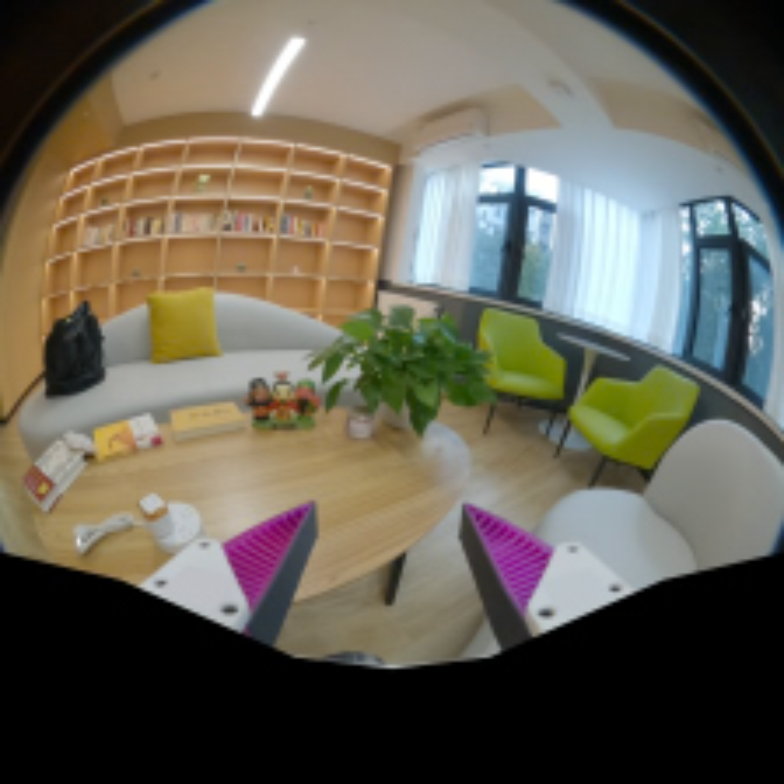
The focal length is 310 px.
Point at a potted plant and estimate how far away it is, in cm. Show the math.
Pixel: (404, 362)
Endpoints: (372, 408), (453, 326)
Span in pixels = √((453 - 372)² + (408 - 326)²) = 115 px
Real span ≈ 27.2 cm
Depth = focal length · real span / span in pixels = 310 · 27.2 / 115 = 73.3 cm
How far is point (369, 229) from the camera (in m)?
3.152
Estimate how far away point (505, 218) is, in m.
2.730
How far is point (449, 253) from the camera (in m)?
2.917
